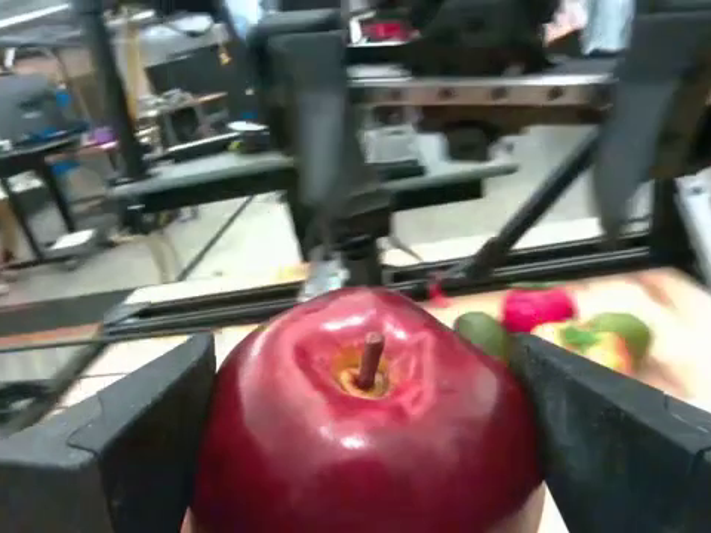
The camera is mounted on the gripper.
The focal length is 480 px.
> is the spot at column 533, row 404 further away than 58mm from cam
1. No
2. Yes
2
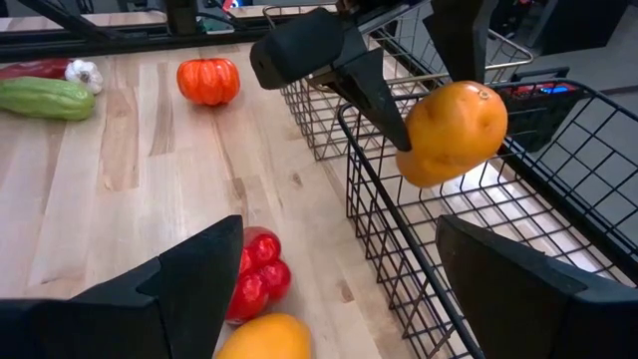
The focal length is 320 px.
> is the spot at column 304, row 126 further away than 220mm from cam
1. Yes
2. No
1
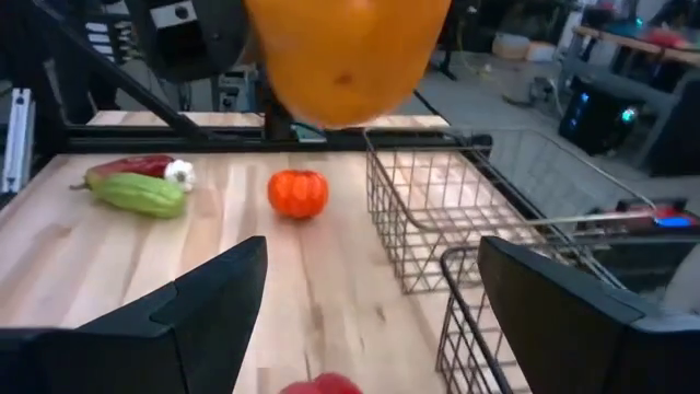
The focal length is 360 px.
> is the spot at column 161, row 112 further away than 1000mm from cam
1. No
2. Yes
1
